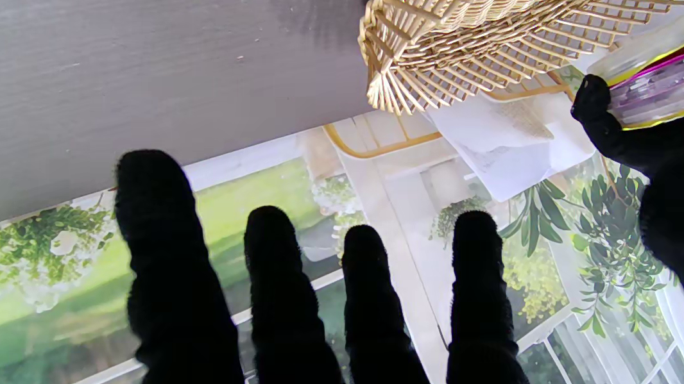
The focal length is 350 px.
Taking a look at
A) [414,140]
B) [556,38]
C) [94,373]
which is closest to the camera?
[556,38]

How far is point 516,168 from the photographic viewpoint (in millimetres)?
602

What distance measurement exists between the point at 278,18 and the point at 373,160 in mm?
315

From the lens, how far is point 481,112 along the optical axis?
0.604 metres

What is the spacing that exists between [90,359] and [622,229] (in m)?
0.986

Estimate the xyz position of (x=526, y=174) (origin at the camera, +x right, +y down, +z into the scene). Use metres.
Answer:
(0.333, -0.032, 0.611)

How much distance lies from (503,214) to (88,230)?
0.612 meters

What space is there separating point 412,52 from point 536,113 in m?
0.471

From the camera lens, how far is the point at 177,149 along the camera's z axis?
0.422 meters

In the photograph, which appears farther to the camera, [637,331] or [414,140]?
[637,331]

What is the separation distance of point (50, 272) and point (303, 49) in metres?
0.417

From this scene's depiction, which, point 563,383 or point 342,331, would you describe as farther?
point 563,383

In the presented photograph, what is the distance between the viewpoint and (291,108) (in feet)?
1.391

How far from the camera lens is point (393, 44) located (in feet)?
0.658

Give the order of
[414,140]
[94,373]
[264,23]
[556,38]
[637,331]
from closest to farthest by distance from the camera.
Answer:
[264,23] < [556,38] < [94,373] < [414,140] < [637,331]

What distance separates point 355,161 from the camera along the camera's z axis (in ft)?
1.762

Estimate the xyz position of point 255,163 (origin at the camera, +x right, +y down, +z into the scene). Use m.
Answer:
(-0.124, -0.041, 0.520)

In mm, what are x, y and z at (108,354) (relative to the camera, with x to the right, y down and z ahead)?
(-277, 193, 427)

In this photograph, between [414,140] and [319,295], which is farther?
[414,140]

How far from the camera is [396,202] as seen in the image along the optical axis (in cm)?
53.2

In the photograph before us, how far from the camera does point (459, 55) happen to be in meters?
0.336

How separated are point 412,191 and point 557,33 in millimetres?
276

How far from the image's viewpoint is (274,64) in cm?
30.9
